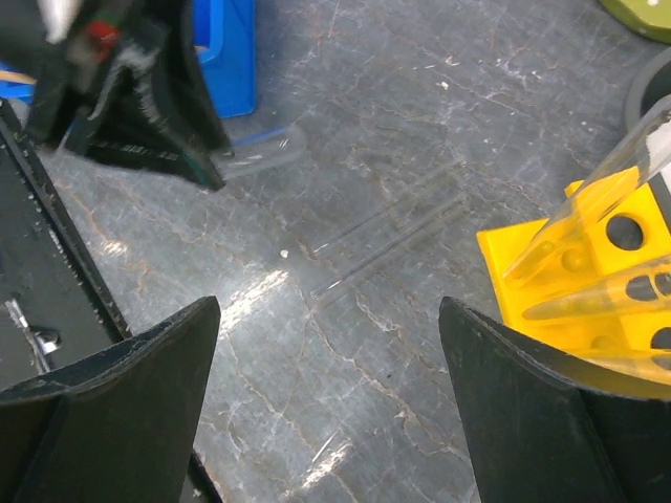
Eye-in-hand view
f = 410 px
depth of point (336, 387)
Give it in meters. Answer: It's roughly 0.317 meters from the lens.
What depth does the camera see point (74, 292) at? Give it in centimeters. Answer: Point (74, 292) sits about 37.5 centimeters away.
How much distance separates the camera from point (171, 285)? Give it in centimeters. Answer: 36.1 centimeters or so.
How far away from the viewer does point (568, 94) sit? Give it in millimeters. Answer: Roughly 337 millimeters from the viewpoint.
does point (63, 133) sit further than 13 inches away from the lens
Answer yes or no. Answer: No
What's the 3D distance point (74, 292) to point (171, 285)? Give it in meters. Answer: Around 0.097 meters.
